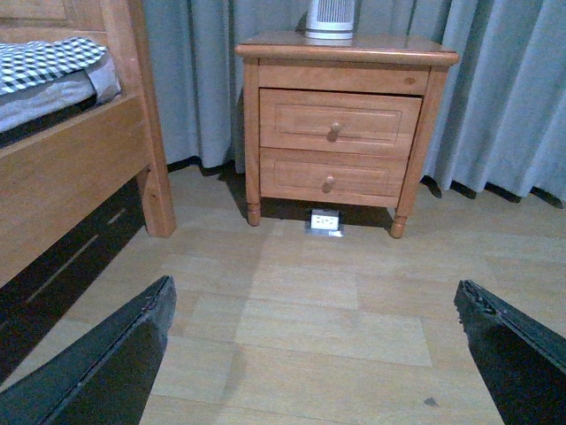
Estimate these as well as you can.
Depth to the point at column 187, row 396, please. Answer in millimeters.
590 mm
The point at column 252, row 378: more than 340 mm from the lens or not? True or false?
True
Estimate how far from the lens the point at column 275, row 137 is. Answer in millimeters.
882 mm
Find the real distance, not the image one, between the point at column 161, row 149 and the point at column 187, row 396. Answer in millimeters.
550 mm
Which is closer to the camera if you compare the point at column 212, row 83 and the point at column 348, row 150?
The point at column 348, row 150
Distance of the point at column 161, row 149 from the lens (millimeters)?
851 mm
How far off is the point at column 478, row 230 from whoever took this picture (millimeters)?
1051 mm
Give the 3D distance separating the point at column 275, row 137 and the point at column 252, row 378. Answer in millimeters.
550 mm
